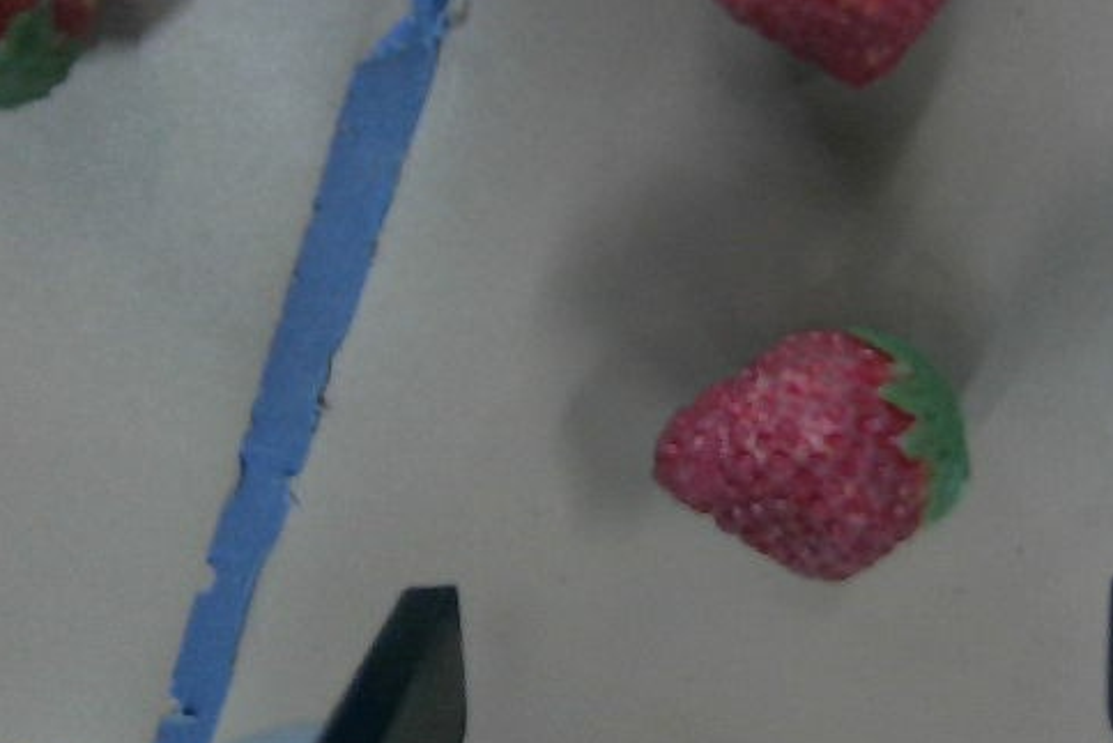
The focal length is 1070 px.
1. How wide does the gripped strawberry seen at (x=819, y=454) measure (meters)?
Something like 0.03 m.
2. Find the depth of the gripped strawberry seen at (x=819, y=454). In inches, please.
It's about 5 in away.
